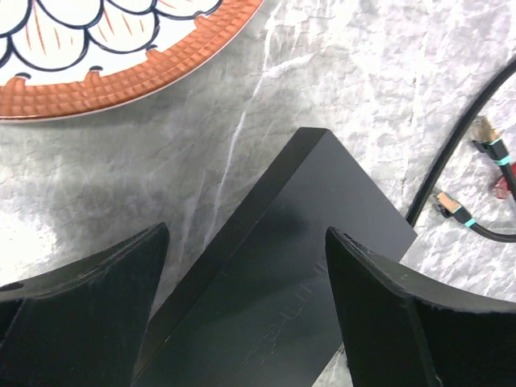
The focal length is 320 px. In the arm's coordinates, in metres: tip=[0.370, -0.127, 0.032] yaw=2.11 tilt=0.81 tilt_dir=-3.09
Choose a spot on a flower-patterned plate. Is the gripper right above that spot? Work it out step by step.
Flower-patterned plate: at (77, 56)
Spot straight below the gripper: (244, 233)
Offset right in the picture ≈ -0.063 m
Offset up in the picture ≈ 0.072 m
Picture right, in the arm's axes = (cos(yaw), sin(yaw)) = (cos(2.11), sin(2.11)) = (-0.513, 0.858)
Picture up, in the arm's axes = (-sin(yaw), cos(yaw)) = (-0.858, -0.513)
Move = offset right × picture right + offset up × picture up = -0.063 × (-0.513, 0.858) + 0.072 × (-0.858, -0.513) = (-0.029, -0.091) m
New position = tip + move = (0.370, -0.127) + (-0.029, -0.091) = (0.341, -0.218) m
Distance to move = √((-0.029)² + (-0.091)²) = 0.096 m
Lined up (within 0.02 m)? 0.096 ≥ 0.02, so no
